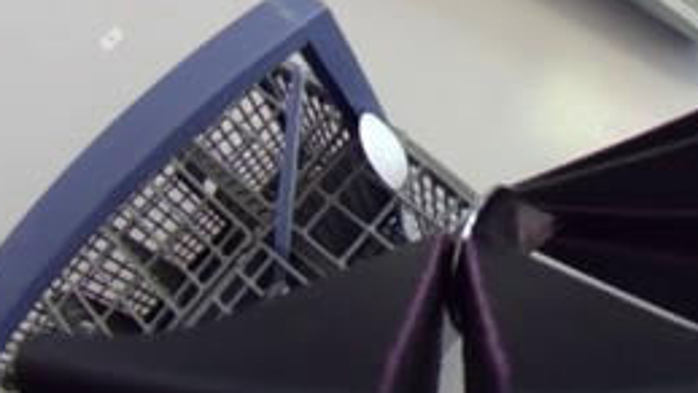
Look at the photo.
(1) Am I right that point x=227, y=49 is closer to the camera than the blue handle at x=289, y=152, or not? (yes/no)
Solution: Yes
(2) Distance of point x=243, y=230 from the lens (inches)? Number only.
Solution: 9.4
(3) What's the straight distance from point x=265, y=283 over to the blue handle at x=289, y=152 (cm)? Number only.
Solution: 6.2
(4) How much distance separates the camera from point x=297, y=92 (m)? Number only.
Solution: 0.182
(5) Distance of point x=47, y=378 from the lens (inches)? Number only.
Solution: 1.8
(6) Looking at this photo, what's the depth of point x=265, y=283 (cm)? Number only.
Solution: 23.5
